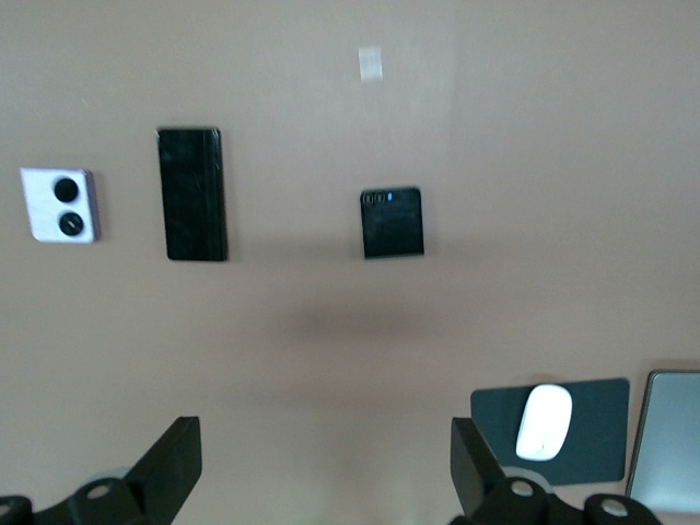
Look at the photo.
- Compute the depth of the spot at pixel (193, 136) in camera coordinates.
- 48.3 cm
- What's the camera-distance offset of the spot at pixel (73, 280) beyond the spot at pixel (374, 74)?
- 7.1 cm
- Any idea how far the spot at pixel (73, 280) is from the spot at pixel (193, 136)?
- 24.7 cm
- Is the spot at pixel (202, 18) in front of the spot at pixel (392, 477), as seen from the camera? Reply YES or NO.
- YES
